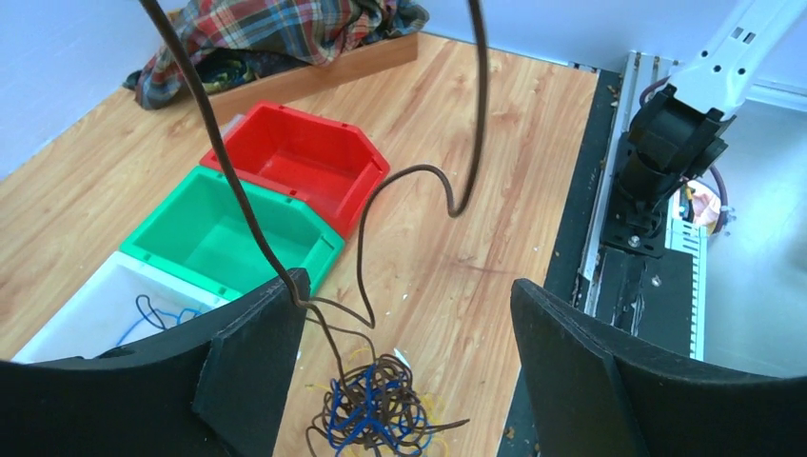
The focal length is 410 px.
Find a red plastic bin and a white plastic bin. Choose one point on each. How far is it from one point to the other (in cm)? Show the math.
Red plastic bin: at (306, 156), depth ≈ 54.9 cm
White plastic bin: at (85, 328), depth ≈ 37.7 cm
Offset across the image ≈ 25.2 cm
Depth offset = 54.9 - 37.7 = 17.2 cm
Straight-line distance = √(offset across the image² + depth offset²) = √(25.2² + 17.2²) = 30.5 cm
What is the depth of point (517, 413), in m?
0.392
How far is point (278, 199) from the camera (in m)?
0.426
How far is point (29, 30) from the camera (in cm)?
52.3
